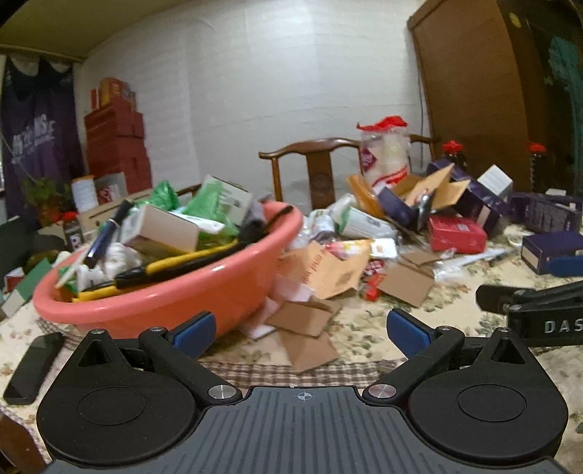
The distance between the lens and the dark pen at (106, 233) is 22.6 centimetres.
The distance between the lens and the spot at pixel (278, 180) is 119.6 centimetres.
Of the spot at pixel (286, 25) and the spot at pixel (405, 145), the more remote from the camera is the spot at pixel (286, 25).
Taking the spot at pixel (167, 320) as the reference, the spot at pixel (160, 49) is farther away by 110.3 centimetres.
The distance between the lens and the spot at pixel (438, 82) is 123.0 centimetres.
In this image, the depth of the spot at pixel (270, 261) is roughly 27.2 centimetres.
